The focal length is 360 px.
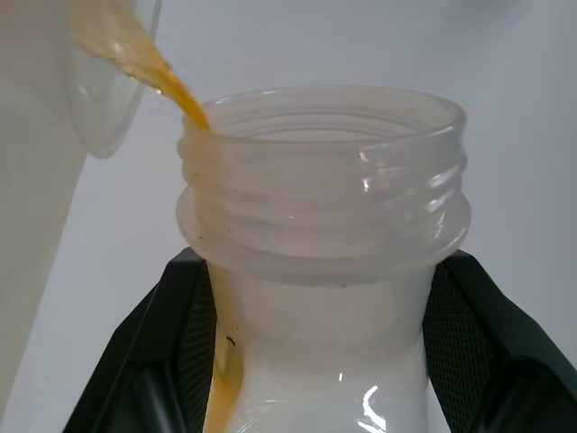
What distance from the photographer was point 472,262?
7.4cm

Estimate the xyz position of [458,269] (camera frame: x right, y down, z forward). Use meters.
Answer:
(0.036, 0.011, 0.072)

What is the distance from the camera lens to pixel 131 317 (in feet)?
0.214

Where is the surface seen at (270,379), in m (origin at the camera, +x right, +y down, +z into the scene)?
(-0.003, 0.038, 0.084)

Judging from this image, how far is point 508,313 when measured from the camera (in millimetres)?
64

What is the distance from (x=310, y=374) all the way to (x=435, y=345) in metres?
0.029

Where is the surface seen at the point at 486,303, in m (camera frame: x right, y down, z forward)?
(0.038, 0.016, 0.065)

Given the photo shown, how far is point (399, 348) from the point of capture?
80 mm

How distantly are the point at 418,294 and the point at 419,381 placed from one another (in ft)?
0.083

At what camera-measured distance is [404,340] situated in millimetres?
79

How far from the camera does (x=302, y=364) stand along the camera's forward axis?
0.264ft

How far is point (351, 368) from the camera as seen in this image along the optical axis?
0.080 m

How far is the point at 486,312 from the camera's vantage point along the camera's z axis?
0.210ft

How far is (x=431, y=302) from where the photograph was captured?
0.077 meters
